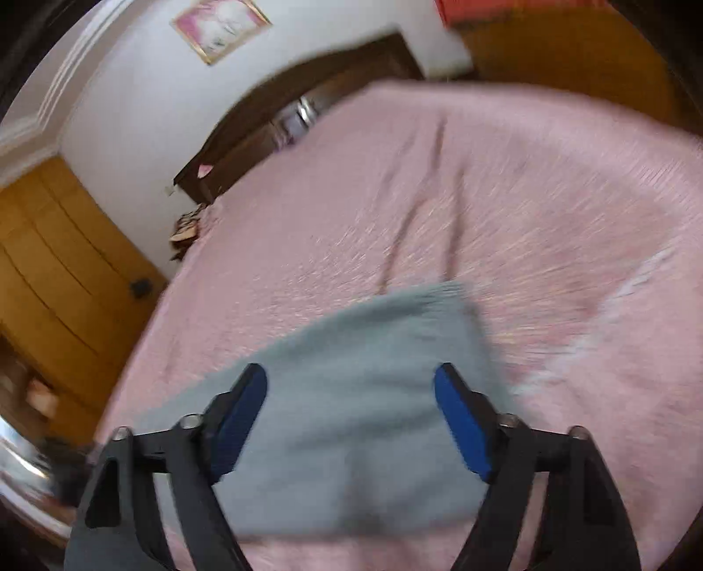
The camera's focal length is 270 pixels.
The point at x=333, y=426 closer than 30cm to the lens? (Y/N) Y
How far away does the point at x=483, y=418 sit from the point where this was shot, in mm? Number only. 72
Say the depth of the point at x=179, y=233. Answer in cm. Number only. 181.9
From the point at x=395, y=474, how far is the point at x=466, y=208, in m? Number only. 0.269
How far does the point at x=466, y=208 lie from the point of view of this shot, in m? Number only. 0.276
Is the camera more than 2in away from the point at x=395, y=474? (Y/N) Y
